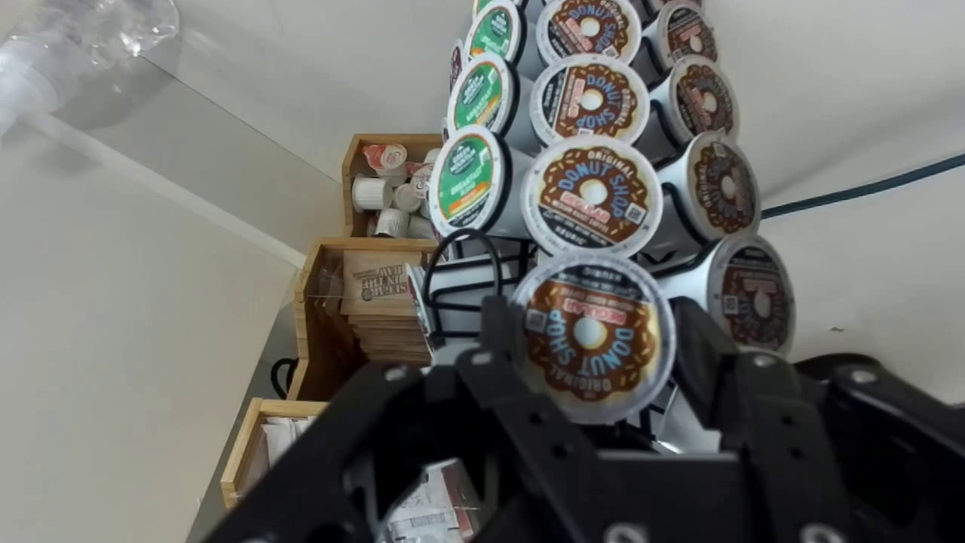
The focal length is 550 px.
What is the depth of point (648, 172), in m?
0.205
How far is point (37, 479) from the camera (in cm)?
35.0
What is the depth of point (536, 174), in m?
0.204
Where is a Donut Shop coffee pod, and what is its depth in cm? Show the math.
Pixel: (590, 357)
Edge pixels: (583, 255), (609, 425)
Span in pixels = √((609 − 583)² + (425 − 255)²) = 172 px
Actual span ≈ 5.0 cm
Depth = focal length × actual span ÷ span in pixels = 550 × 5.0 ÷ 172 = 16.0 cm
